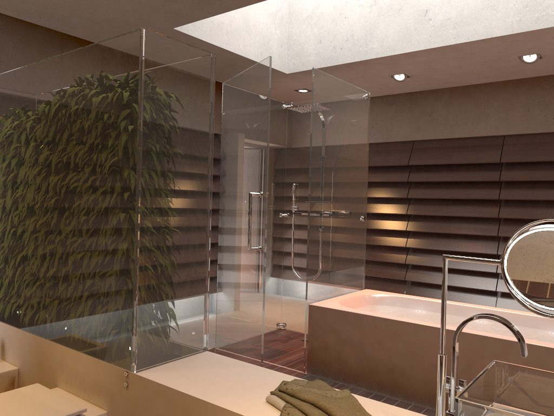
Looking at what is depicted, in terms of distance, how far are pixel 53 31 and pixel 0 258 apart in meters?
2.40

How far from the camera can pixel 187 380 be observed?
5.31ft

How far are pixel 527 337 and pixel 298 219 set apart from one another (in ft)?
7.19

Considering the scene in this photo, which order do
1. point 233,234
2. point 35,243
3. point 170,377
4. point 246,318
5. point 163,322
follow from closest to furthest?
point 170,377
point 163,322
point 35,243
point 246,318
point 233,234

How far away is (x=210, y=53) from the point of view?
6.28 ft

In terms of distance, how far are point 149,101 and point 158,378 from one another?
0.95 metres

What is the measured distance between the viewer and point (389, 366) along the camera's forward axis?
3069 millimetres

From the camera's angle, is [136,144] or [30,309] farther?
[30,309]

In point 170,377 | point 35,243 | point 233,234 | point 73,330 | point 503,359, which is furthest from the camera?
point 233,234

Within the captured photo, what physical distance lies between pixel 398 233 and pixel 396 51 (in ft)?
7.65

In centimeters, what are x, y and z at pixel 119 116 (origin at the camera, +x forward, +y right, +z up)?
(174, -57, 33)

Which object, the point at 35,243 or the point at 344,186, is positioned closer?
the point at 35,243

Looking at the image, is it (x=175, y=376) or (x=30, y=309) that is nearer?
(x=175, y=376)

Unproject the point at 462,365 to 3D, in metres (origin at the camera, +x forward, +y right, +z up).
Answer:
(2.80, 1.08, -0.92)

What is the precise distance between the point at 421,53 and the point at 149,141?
3.02 m

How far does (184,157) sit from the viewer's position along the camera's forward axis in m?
1.82

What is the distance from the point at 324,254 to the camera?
364cm

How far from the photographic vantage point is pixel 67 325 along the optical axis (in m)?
1.94

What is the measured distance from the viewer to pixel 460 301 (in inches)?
203

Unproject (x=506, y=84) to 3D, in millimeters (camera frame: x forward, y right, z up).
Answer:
(4968, 2372, 1280)

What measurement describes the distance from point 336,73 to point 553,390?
12.8 ft

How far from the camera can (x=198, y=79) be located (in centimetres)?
186

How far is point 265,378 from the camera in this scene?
1656 mm
